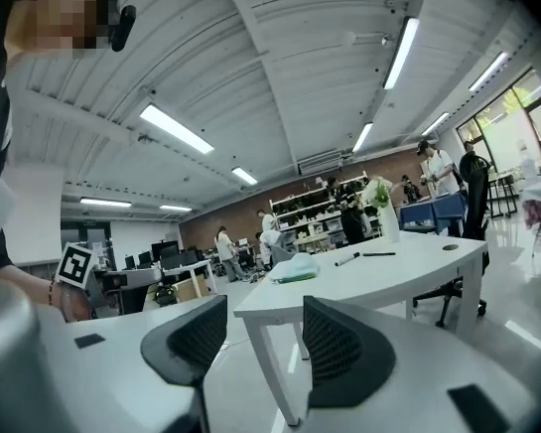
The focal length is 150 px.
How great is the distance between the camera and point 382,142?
13.644 ft

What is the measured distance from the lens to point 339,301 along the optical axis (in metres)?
0.322

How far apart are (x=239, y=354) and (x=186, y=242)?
5216mm

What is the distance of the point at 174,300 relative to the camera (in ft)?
7.567

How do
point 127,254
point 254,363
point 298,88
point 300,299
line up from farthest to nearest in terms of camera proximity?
point 127,254
point 298,88
point 254,363
point 300,299

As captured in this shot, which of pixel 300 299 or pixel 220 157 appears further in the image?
pixel 220 157

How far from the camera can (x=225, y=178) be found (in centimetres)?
420.3

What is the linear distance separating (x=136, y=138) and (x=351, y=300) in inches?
112.81

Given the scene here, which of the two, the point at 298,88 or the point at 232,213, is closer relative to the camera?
the point at 298,88

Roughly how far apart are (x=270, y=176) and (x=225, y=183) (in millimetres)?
1484

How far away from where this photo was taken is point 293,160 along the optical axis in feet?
12.913

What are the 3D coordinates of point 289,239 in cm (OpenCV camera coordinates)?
(56.6, 69.4, 443.6)

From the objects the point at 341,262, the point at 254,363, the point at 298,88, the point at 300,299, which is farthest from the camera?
the point at 298,88

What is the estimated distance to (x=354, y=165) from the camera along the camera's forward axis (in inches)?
177.22

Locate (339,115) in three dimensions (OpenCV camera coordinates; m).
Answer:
(1.448, -2.085, 2.680)

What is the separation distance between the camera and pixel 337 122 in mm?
2911

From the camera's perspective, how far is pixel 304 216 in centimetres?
440.0

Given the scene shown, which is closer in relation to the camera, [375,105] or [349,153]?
[375,105]

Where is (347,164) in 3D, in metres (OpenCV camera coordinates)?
(2.531, -1.711, 4.552)

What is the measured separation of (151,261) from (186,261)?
4.319ft

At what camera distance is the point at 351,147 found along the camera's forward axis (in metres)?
4.070

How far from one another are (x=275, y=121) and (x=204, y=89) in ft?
4.528

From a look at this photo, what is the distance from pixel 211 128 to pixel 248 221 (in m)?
3.256
